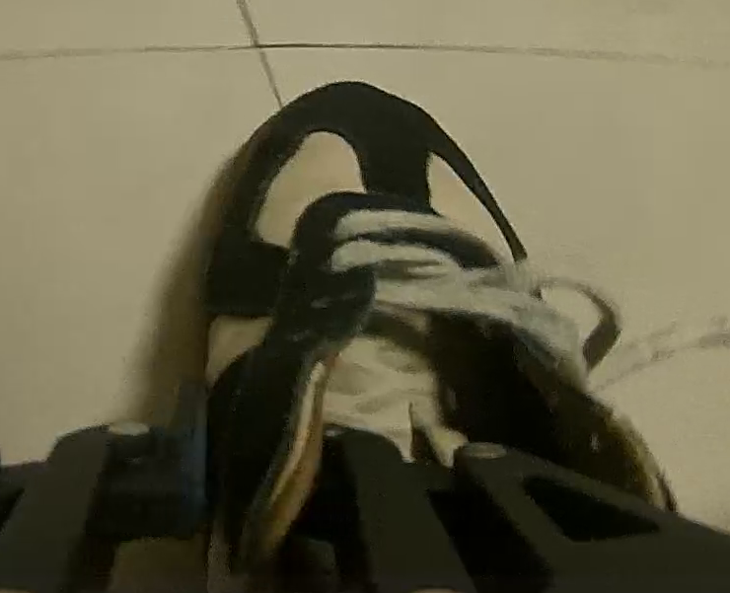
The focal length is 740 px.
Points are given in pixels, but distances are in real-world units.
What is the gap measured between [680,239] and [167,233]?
22.7 cm

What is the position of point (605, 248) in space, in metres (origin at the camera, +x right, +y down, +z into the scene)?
(0.100, -0.018, 0.293)

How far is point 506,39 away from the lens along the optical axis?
0.337m

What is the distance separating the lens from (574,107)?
0.332 m

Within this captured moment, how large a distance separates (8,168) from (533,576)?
20.2 cm

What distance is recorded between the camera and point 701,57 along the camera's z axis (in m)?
0.414

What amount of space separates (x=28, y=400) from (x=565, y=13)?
332mm

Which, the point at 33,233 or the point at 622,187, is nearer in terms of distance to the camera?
the point at 33,233

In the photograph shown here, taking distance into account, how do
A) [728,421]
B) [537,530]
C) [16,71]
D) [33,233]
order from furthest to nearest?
[728,421] > [16,71] > [33,233] > [537,530]

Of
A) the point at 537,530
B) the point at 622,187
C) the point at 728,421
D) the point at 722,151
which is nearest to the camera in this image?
the point at 537,530

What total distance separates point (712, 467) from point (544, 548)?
0.227 meters

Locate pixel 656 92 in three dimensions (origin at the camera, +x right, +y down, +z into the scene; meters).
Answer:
(0.163, -0.105, 0.370)

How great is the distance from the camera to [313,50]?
0.285 meters

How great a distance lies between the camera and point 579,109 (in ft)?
1.089

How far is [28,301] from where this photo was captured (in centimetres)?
19.4

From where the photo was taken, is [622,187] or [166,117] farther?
[622,187]

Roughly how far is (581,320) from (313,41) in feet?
0.501

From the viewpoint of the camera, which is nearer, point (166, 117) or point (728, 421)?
point (166, 117)

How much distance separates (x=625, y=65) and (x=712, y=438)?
0.673ft

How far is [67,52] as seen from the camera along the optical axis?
0.241 metres

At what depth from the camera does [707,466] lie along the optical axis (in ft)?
0.859

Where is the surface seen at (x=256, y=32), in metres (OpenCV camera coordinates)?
(-0.041, -0.105, 0.279)

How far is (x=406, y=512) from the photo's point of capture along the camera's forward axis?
8.3 cm
